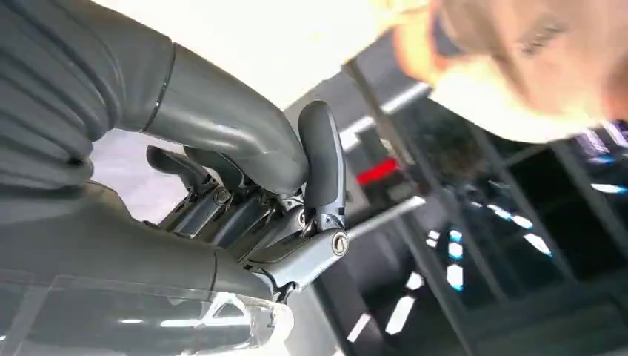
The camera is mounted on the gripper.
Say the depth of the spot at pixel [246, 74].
50.6 cm
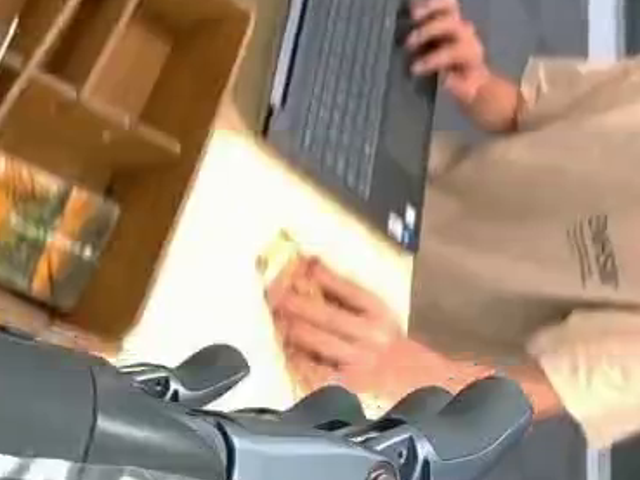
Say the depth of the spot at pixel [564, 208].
90.4 cm
